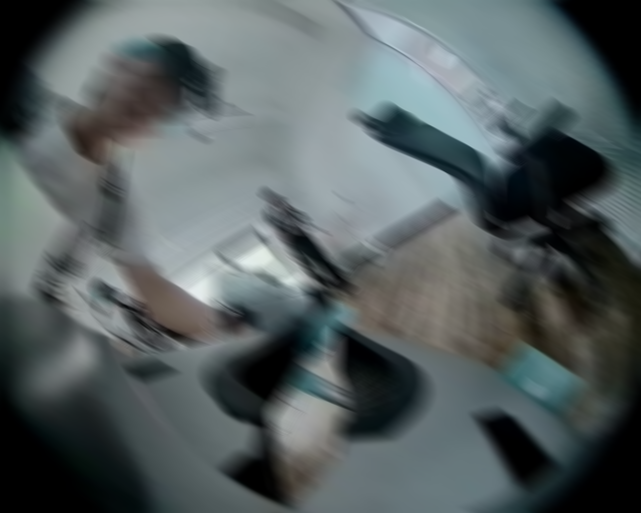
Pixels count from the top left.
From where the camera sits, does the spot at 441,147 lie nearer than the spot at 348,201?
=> Yep
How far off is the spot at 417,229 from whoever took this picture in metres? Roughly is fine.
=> Around 2.0 meters
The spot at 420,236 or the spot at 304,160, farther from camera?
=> The spot at 304,160
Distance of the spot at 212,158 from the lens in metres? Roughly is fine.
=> Around 2.2 meters
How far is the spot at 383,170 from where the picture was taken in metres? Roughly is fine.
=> Around 1.9 meters
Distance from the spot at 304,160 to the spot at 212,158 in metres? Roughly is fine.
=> Around 1.8 meters
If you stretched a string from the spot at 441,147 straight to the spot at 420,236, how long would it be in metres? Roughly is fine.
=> Around 1.5 meters
